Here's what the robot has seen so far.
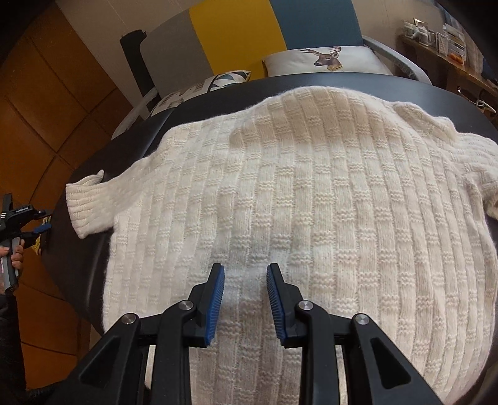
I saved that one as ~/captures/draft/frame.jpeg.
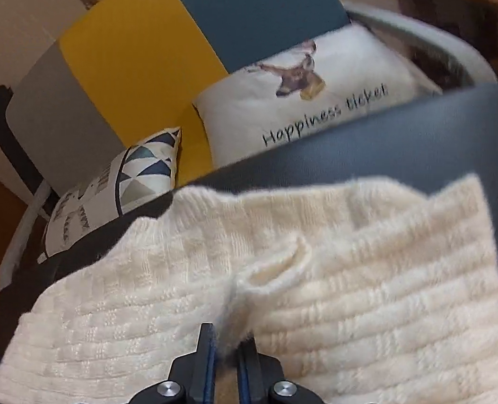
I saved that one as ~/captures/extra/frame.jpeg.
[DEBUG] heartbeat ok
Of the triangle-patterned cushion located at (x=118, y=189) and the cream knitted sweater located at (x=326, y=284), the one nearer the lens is the cream knitted sweater.
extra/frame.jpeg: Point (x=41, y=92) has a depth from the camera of 28.4 inches.
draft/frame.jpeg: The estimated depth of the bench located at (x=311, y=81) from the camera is 11.5 inches.
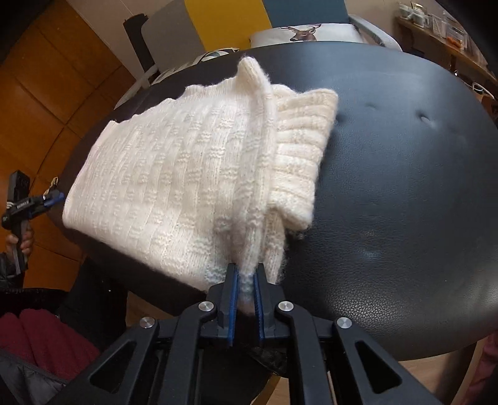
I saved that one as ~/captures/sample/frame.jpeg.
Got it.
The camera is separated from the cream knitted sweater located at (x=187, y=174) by 5.7 inches.
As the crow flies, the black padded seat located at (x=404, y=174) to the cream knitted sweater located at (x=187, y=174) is 7.4 inches.
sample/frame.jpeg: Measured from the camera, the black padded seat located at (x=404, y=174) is 4.8 inches away.
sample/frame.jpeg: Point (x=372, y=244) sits 4.6 inches from the camera.
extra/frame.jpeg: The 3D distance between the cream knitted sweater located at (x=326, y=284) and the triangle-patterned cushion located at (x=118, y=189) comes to 23.7 inches.
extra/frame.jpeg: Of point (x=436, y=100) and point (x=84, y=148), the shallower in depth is point (x=436, y=100).
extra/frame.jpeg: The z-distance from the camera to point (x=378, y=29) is 21.5 inches.
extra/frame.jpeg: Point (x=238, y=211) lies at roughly 8.7 inches from the camera.
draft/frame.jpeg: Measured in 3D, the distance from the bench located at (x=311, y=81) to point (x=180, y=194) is 12.9 inches.
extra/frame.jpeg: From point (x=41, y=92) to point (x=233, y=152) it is 27.3 inches.
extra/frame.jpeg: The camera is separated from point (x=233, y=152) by 23.4 inches.
